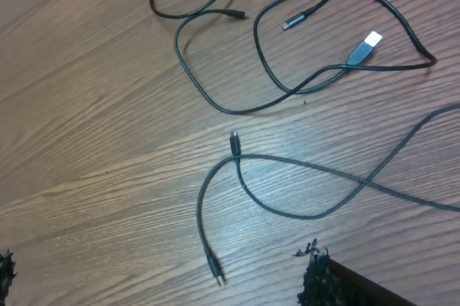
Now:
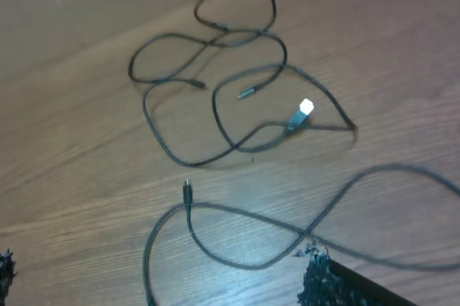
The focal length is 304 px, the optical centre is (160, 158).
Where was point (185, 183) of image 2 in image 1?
[232, 134]
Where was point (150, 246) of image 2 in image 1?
[201, 200]
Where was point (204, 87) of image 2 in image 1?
[243, 17]
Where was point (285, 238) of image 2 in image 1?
[343, 187]
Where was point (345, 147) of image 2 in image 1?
[416, 81]
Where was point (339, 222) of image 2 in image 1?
[403, 168]
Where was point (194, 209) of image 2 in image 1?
[243, 161]
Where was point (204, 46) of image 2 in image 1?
out of view
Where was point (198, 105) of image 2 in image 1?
[237, 40]
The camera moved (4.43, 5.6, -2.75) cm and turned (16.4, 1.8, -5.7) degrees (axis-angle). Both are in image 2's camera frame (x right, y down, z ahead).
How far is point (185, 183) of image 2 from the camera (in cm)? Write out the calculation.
Same point in image 1: (232, 134)
Lens distortion: small
With the camera's turn undone = (232, 134) rotated by (-16.4, -1.8, 5.7) degrees = (221, 229)
Shift in y = 229 - 183 = 46 px
Pixels from centre = 229 - 158 = 71 px
Depth = (focal length * move down - pixels from centre * move ahead) / shift = (304 * 5.6 - 71 * (-2.75)) / 46 = (1702.4 - (-195.25)) / 46 = 1897.65 / 46 = 41.3 cm
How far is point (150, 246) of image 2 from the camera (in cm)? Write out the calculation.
Same point in image 1: (201, 200)
Lens distortion: small
With the camera's turn undone = (201, 200) rotated by (-16.4, -1.8, 5.7) degrees = (185, 298)
Shift in y = 298 - 246 = 52 px
Pixels from centre = 298 - 158 = 140 px
Depth = (focal length * move down - pixels from centre * move ahead) / shift = (304 * 5.6 - 140 * (-2.75)) / 52 = (1702.4 - (-385)) / 52 = 2087.4 / 52 = 40.1 cm
